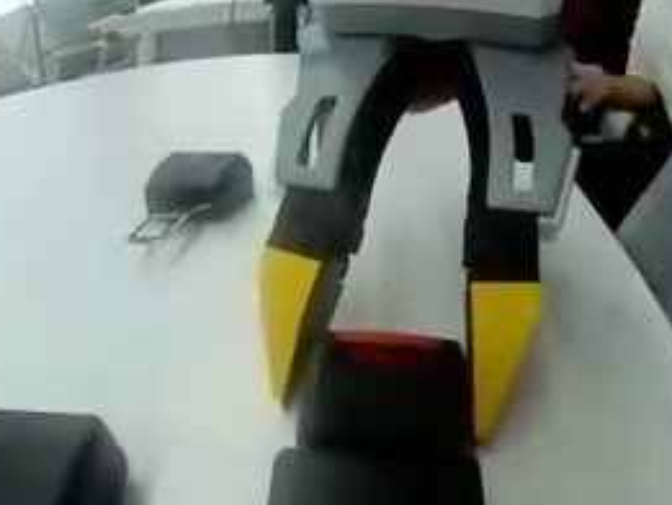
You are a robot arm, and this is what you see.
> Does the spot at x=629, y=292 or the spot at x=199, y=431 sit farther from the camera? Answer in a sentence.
Of the spot at x=629, y=292 and the spot at x=199, y=431, the more distant from the viewpoint is the spot at x=629, y=292.
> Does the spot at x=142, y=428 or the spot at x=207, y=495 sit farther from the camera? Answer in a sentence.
Of the spot at x=142, y=428 and the spot at x=207, y=495, the more distant from the viewpoint is the spot at x=142, y=428.
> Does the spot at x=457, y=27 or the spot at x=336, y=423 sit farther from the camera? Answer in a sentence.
Of the spot at x=457, y=27 and the spot at x=336, y=423, the more distant from the viewpoint is the spot at x=457, y=27.
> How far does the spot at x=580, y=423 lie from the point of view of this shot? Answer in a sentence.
The spot at x=580, y=423 appears at a camera distance of 16.8 centimetres.
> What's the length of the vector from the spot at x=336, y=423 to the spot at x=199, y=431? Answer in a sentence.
The distance separating the spot at x=336, y=423 and the spot at x=199, y=431 is roughly 5.3 centimetres.
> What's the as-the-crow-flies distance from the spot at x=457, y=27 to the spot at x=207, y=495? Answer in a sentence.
Taking depth into account, the spot at x=457, y=27 and the spot at x=207, y=495 are 16.8 centimetres apart.
